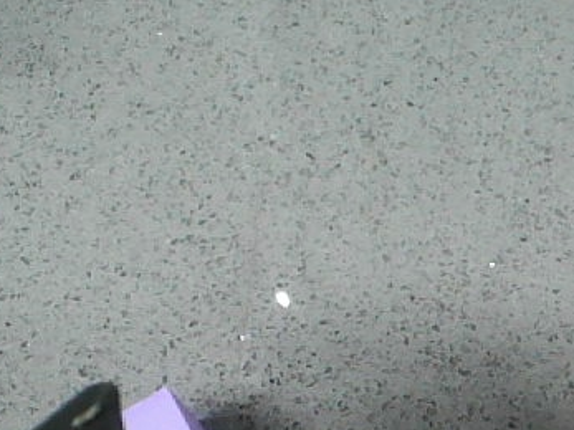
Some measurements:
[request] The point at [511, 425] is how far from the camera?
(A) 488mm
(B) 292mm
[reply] B
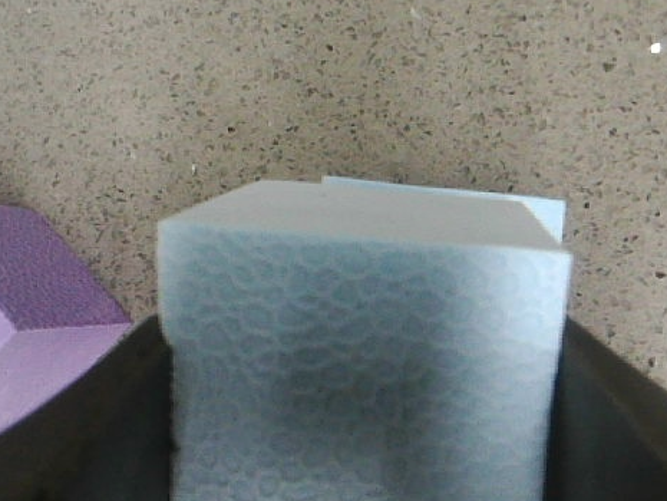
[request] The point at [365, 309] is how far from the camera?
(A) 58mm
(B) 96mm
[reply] B
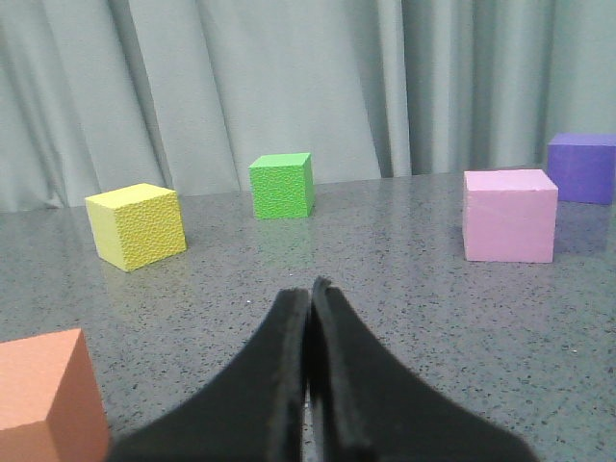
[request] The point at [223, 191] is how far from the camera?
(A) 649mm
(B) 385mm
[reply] A
